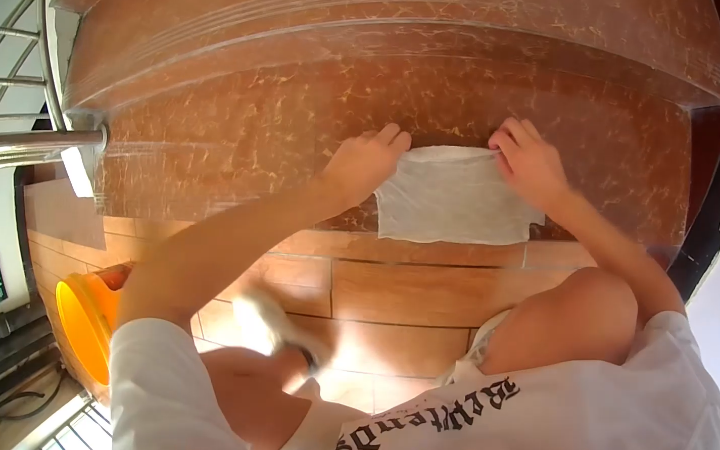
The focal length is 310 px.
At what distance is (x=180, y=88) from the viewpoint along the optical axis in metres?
0.579

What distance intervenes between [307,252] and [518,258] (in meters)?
0.501

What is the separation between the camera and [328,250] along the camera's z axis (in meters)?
0.737

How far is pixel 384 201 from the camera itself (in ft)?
1.714

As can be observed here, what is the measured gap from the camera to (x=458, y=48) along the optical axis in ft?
1.351

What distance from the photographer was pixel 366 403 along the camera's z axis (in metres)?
0.805

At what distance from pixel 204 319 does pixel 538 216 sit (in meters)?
0.985

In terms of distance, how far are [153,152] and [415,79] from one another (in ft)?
2.077

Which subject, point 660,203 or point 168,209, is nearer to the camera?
point 660,203

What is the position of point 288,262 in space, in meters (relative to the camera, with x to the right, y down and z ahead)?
(-0.181, 0.092, 0.762)

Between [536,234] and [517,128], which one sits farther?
[536,234]

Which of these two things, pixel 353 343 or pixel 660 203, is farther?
pixel 353 343

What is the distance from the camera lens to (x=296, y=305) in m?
0.767

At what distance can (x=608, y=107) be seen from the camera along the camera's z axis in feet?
1.340

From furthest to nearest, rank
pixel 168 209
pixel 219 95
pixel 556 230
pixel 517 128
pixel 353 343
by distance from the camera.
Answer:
pixel 353 343 > pixel 168 209 > pixel 219 95 > pixel 556 230 > pixel 517 128

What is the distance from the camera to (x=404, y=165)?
0.495 m

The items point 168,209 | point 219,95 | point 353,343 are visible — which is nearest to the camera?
point 219,95

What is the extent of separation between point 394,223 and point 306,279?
33.2 cm

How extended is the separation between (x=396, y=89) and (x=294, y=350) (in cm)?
57.6

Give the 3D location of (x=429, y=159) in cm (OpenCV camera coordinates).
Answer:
(10.6, -10.1, 46.2)

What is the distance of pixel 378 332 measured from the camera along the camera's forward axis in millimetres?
753

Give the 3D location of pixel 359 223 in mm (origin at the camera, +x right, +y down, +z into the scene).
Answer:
(-1, -3, 543)

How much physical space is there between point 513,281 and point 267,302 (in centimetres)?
62.3
